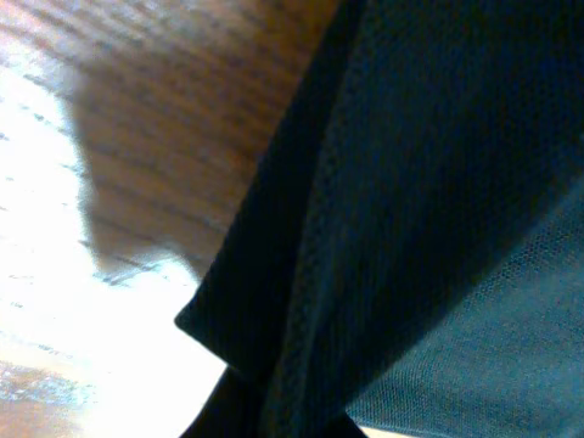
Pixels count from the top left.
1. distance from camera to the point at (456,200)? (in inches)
2.8 inches
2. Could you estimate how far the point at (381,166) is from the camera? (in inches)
2.5 inches
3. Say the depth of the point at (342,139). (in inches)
2.3 inches
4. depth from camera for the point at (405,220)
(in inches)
2.7 inches
